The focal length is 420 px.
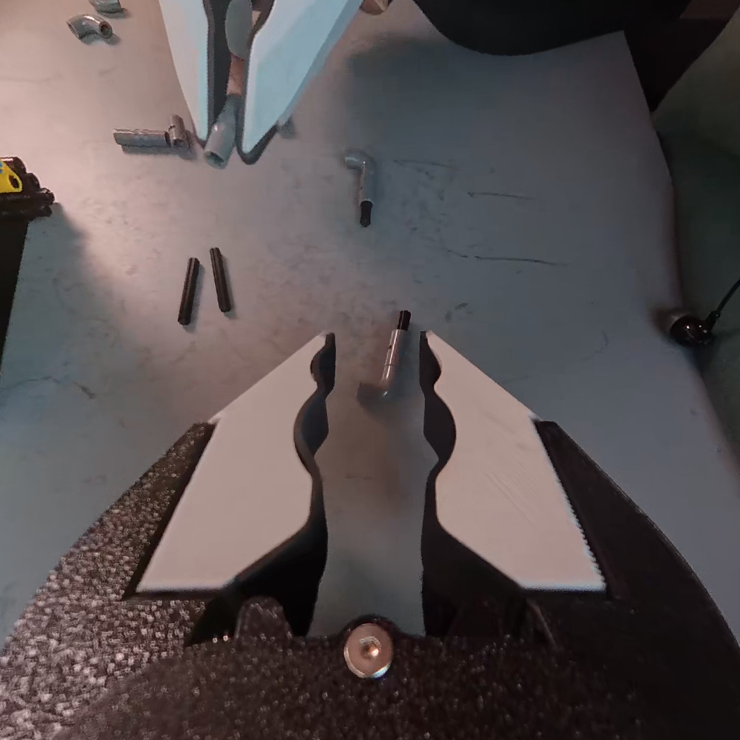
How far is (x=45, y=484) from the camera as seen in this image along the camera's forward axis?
153 mm

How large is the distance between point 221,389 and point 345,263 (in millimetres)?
77

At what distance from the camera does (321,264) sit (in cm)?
19.1

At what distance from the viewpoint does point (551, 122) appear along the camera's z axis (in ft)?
0.747

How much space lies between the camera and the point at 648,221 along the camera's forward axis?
0.205m

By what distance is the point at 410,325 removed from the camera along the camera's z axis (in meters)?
0.181

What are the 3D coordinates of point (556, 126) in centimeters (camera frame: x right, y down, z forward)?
(10.0, -13.0, 22.7)

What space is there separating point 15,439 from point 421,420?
15.2 cm

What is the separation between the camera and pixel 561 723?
0.044 meters

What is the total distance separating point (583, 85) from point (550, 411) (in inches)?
7.72

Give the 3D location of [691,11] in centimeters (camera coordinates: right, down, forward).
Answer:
(21.3, -23.8, 28.2)

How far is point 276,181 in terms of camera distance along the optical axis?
8.20 inches

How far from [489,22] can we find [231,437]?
0.882 ft

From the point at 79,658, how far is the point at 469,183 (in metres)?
0.221

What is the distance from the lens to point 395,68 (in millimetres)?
240

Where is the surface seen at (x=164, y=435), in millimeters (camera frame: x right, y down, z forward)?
(-78, 25, 161)

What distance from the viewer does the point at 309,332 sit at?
0.586 feet
